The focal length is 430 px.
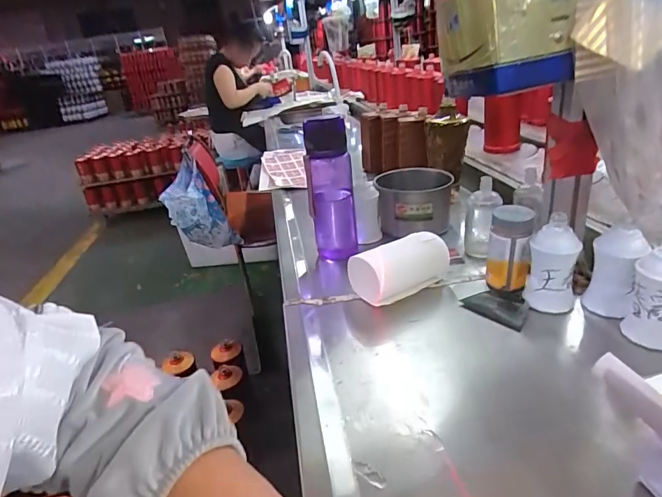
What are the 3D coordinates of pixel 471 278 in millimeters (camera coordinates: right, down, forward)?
(210, 44, 646)

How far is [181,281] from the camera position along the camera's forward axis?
2.277 meters

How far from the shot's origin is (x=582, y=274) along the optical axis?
586mm

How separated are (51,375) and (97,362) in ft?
0.127

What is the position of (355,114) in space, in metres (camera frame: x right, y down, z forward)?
(0.121, -0.672, 2.180)

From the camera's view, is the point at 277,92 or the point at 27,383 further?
the point at 277,92

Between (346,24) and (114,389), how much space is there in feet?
6.901

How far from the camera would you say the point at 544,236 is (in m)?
0.533

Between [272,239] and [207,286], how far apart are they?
705mm

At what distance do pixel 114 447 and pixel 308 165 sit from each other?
19.42 inches

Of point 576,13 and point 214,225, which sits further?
point 214,225

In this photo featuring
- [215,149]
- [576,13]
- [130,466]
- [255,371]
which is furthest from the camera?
[215,149]

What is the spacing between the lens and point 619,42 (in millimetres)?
417

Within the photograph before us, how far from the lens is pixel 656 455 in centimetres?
31.8

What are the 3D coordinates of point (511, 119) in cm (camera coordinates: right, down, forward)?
(54.9, -39.2, 131.9)

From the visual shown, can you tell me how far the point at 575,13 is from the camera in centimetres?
42.5

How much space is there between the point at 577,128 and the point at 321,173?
354 mm

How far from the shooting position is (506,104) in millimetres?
1264

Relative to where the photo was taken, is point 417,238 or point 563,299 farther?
point 417,238

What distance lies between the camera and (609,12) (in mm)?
423

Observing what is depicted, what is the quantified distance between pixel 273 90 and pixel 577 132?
8.133 ft

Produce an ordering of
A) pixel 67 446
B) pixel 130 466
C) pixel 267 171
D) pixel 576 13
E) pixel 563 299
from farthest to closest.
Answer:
pixel 267 171
pixel 563 299
pixel 576 13
pixel 67 446
pixel 130 466

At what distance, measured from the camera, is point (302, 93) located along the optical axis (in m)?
2.685
